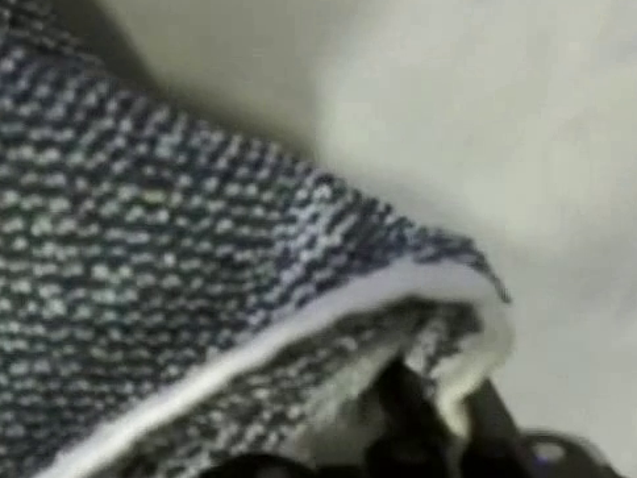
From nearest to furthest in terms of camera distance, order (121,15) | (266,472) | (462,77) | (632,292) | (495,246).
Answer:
(266,472)
(121,15)
(462,77)
(495,246)
(632,292)

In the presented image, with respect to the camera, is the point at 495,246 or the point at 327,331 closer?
the point at 327,331

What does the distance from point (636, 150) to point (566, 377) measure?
0.229 feet

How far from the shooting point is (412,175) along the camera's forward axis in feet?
0.76

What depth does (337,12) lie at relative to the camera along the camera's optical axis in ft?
0.68

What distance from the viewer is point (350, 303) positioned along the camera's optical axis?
0.527 ft

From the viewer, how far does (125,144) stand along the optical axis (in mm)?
160

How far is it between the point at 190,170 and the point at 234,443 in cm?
4.7

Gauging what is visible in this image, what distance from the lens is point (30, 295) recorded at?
16.2cm

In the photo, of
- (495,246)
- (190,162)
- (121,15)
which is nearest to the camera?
(190,162)

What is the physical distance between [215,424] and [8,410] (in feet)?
0.12

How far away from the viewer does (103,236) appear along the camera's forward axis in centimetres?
16.1

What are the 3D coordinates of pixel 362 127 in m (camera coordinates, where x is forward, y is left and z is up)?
(0.221, -0.010, 0.025)

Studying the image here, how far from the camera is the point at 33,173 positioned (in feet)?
0.52

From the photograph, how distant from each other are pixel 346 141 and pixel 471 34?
3.6cm

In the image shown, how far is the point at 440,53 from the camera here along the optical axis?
219mm

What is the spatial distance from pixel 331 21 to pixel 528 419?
13.9 centimetres

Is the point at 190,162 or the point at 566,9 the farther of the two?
the point at 566,9

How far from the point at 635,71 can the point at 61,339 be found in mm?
152

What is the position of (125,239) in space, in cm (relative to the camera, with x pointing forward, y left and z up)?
(16.1, 3.3, 0.0)

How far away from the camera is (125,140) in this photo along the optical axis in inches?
6.31

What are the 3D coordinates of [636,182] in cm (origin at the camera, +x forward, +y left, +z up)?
(25.6, -8.1, 1.4)

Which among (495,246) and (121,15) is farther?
(495,246)
